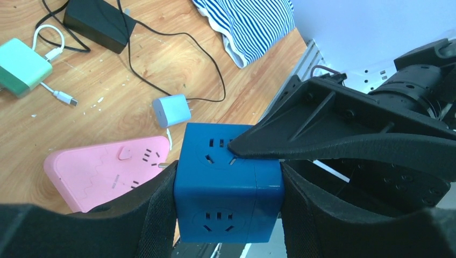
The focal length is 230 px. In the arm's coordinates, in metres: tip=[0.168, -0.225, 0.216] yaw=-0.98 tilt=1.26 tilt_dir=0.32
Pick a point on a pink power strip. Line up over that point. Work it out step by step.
Pink power strip: pixel (94, 172)
Spot straight below the gripper: (231, 160)
Gap right in the picture ≈ -0.048 m
Gap up in the picture ≈ 0.000 m
Picture right, in the arm's axes = (cos(yaw), sin(yaw)) = (cos(-0.98), sin(-0.98)) = (0.557, -0.830)
Picture up, in the arm's axes = (-sin(yaw), cos(yaw)) = (0.830, 0.557)
Move = gap right × picture right + gap up × picture up = -0.048 × (0.557, -0.830) + 0.000 × (0.830, 0.557) = (-0.027, 0.040) m
Goal = tip + move = (0.168, -0.225) + (-0.027, 0.040) = (0.141, -0.185) m
Length of the move = √((-0.027)² + 0.040²) = 0.048 m
Lined up before the move (within 0.02 m)? 0.048 ≥ 0.02, so no
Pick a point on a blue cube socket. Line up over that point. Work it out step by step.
Blue cube socket: pixel (228, 186)
Spot straight below the gripper: (231, 160)
Gap right in the picture ≈ -0.019 m
Gap up in the picture ≈ -0.018 m
Picture right, in the arm's axes = (cos(yaw), sin(yaw)) = (cos(-0.98), sin(-0.98)) = (0.557, -0.830)
Picture up, in the arm's axes = (-sin(yaw), cos(yaw)) = (0.830, 0.557)
Move = gap right × picture right + gap up × picture up = -0.019 × (0.557, -0.830) + (-0.018) × (0.830, 0.557) = (-0.026, 0.006) m
Goal = tip + move = (0.168, -0.225) + (-0.026, 0.006) = (0.142, -0.219) m
Length of the move = √((-0.026)² + 0.006²) = 0.027 m
Lined up before the move (within 0.02 m)? 0.027 ≥ 0.02, so no
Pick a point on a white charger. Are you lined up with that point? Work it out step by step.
White charger: pixel (171, 108)
Spot straight below the gripper: (231, 160)
Gap right in the picture ≈ 0.037 m (measured in the arm's xy plane; from this camera angle, the point appears left of the landing spot)
Gap up in the picture ≈ 0.099 m
Picture right, in the arm's axes = (cos(yaw), sin(yaw)) = (cos(-0.98), sin(-0.98)) = (0.557, -0.830)
Picture up, in the arm's axes = (-sin(yaw), cos(yaw)) = (0.830, 0.557)
Move = gap right × picture right + gap up × picture up = 0.037 × (0.557, -0.830) + 0.099 × (0.830, 0.557) = (0.103, 0.024) m
Goal = tip + move = (0.168, -0.225) + (0.103, 0.024) = (0.271, -0.201) m
Length of the move = √(0.103² + 0.024²) = 0.106 m
Lined up (within 0.02 m)? 0.106 ≥ 0.02, so no
